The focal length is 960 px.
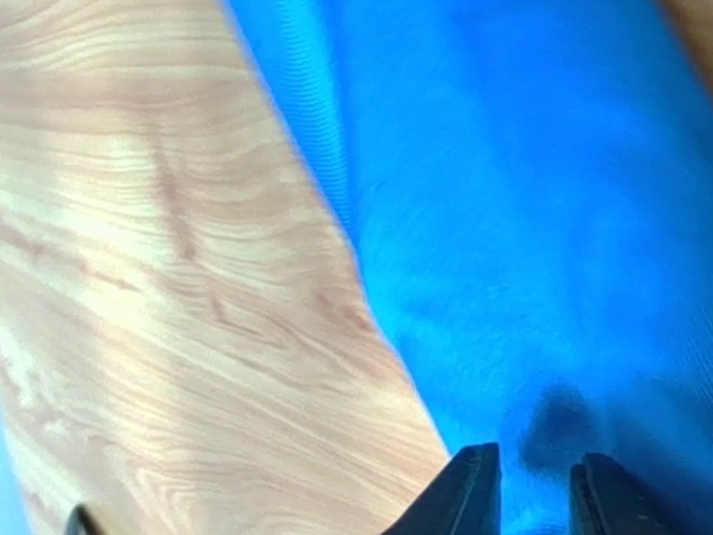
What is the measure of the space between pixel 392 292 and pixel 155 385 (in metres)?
0.182

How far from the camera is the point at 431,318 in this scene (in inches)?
6.56

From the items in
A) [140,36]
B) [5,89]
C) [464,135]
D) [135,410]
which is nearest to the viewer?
[464,135]

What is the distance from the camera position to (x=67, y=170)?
355 millimetres

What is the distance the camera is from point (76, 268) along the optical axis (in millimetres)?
377

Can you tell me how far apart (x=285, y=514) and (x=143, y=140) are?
0.112 meters

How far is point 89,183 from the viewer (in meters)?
0.337

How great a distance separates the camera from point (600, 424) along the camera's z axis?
0.136 meters

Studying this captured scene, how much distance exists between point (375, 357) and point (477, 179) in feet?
0.222

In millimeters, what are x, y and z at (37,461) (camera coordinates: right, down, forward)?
(-164, 104, 537)

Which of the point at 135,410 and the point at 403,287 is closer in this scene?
the point at 403,287

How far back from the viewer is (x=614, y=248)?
0.412 ft

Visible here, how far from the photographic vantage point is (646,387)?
124 mm

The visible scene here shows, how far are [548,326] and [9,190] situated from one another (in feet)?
1.092

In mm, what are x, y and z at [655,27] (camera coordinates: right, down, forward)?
(38, -30, 119)

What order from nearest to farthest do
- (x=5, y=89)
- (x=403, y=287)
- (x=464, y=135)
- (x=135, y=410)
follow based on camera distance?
(x=464, y=135), (x=403, y=287), (x=135, y=410), (x=5, y=89)

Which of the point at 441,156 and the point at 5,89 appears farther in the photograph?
the point at 5,89

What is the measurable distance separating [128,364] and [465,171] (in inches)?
9.12

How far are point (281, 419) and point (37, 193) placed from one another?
0.183 metres

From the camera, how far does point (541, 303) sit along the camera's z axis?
142mm

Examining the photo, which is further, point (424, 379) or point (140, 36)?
point (140, 36)

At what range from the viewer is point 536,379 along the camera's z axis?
14.8 cm

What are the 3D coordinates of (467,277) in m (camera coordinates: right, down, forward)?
(0.018, 0.002, 0.157)
